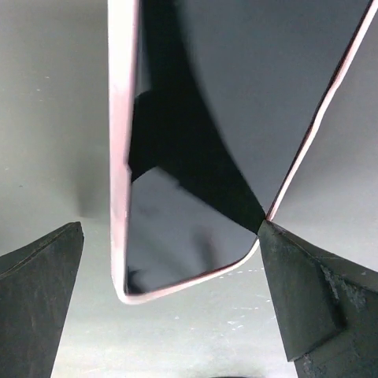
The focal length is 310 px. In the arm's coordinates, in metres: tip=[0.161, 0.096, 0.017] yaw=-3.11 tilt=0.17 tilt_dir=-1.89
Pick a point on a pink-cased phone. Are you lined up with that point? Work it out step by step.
Pink-cased phone: at (227, 94)
Going straight down, the gripper lands at: (169, 224)
Gap right in the picture ≈ 0.021 m
Gap up in the picture ≈ 0.065 m
Picture right, in the arm's axes = (cos(yaw), sin(yaw)) = (cos(-3.11), sin(-3.11)) = (-1.000, -0.032)
Picture up, in the arm's axes = (-sin(yaw), cos(yaw)) = (0.032, -1.000)
Move = gap right × picture right + gap up × picture up = 0.021 × (-1.000, -0.032) + 0.065 × (0.032, -1.000) = (-0.019, -0.066) m
New position = tip + move = (0.161, 0.096) + (-0.019, -0.066) = (0.142, 0.030) m
Length of the move = √((-0.019)² + (-0.066)²) = 0.069 m
Lined up (within 0.02 m)? 0.069 ≥ 0.02, so no
